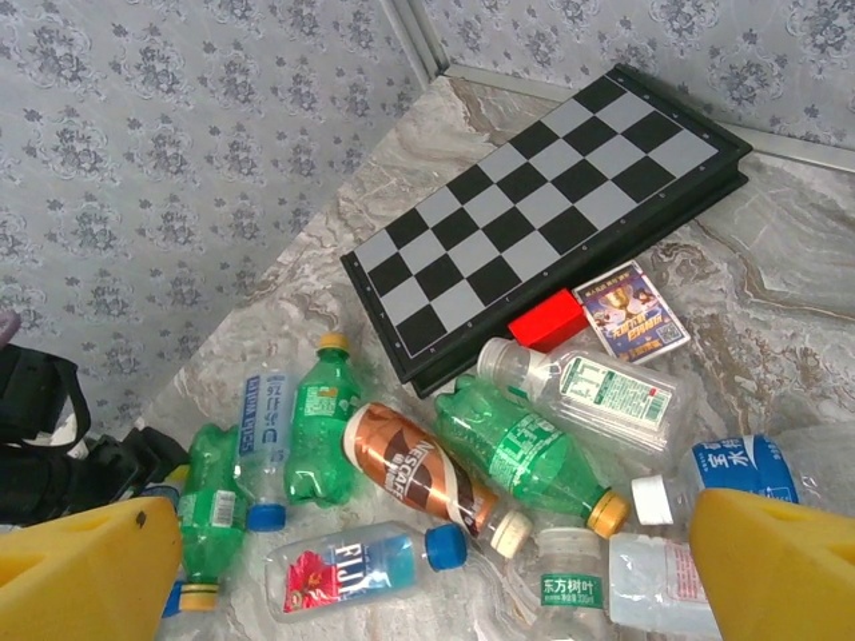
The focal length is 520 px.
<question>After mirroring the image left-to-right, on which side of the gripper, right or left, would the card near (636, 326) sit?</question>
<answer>Left</answer>
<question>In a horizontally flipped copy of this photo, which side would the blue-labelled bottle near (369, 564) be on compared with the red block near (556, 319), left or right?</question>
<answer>Right</answer>
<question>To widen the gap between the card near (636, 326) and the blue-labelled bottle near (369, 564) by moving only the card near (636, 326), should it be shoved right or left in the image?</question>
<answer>Right</answer>
